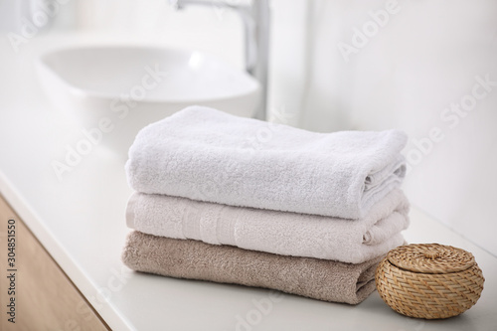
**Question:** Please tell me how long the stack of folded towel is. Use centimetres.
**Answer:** 31.6

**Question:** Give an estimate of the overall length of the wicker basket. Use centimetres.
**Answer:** 11.6

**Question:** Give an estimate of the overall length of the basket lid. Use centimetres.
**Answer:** 9.7

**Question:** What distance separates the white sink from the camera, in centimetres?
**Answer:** 192.5

